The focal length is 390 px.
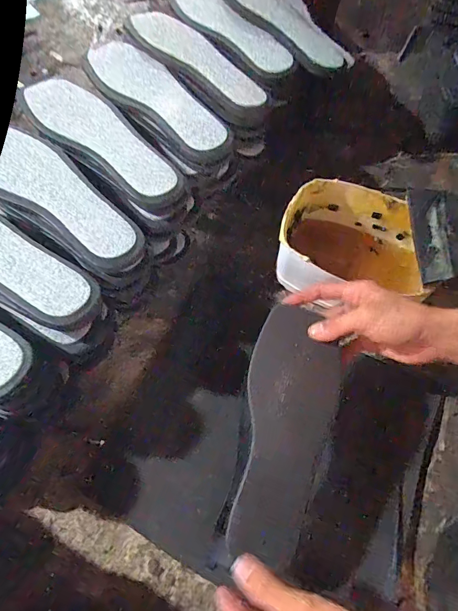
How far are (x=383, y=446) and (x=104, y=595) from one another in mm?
356

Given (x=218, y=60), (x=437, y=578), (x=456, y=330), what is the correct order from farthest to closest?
(x=218, y=60), (x=437, y=578), (x=456, y=330)

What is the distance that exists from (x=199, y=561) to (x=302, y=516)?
12.3 cm

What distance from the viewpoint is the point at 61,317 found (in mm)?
375

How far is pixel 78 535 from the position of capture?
1.428 feet

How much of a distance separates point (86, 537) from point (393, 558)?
1.109 ft

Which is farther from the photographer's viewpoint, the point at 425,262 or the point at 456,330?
the point at 425,262

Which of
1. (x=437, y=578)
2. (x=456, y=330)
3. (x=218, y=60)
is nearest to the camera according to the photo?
(x=456, y=330)

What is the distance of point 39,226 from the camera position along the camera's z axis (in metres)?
0.42

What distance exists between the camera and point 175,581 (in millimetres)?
417

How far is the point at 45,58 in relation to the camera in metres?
0.79

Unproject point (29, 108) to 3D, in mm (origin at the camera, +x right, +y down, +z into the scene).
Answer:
(-248, -245, 482)

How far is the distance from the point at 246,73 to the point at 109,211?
287mm

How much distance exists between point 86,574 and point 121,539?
0.05 m

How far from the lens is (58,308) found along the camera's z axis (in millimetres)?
379

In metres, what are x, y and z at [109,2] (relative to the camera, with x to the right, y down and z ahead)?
(-0.266, -0.676, 0.867)

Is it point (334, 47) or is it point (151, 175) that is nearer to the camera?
point (151, 175)

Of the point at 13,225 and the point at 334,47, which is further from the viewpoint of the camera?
the point at 334,47

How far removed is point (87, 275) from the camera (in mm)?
398

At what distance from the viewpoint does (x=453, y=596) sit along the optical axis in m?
0.40

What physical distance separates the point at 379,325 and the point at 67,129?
16.74 inches

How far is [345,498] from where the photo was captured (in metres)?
0.45

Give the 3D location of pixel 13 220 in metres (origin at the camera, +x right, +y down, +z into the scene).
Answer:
(-0.235, -0.093, 0.423)
